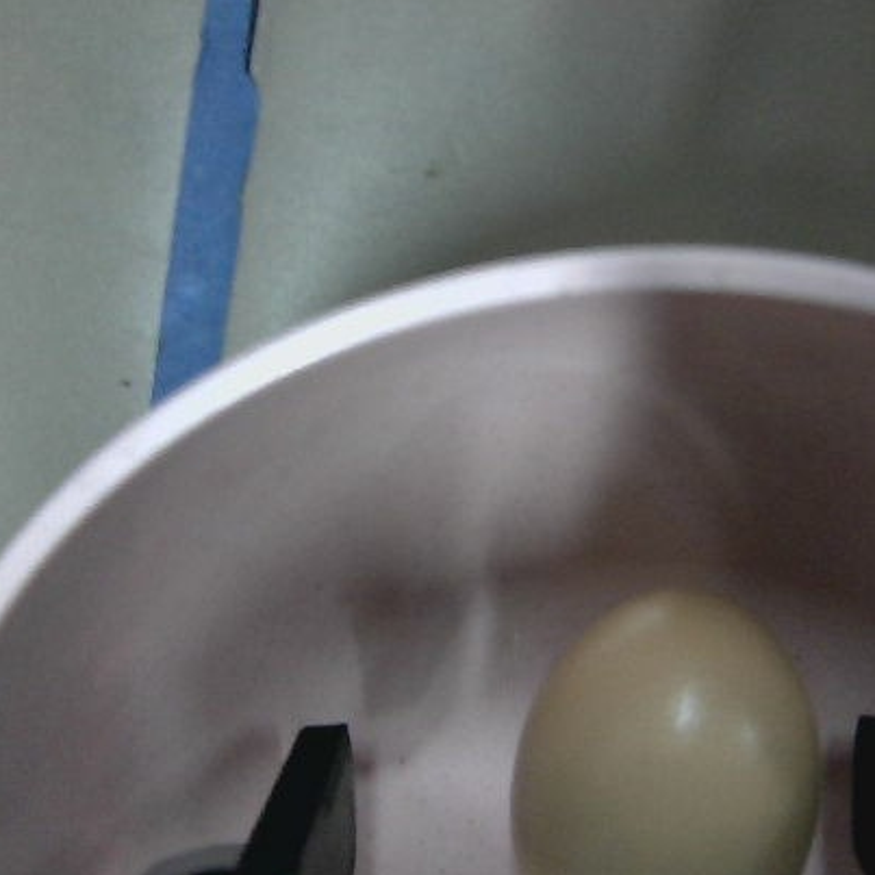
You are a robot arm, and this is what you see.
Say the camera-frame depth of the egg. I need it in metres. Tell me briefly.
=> Estimated at 0.129m.
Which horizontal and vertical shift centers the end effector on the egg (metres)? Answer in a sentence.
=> You'd go 0.007m right and 0.015m up.
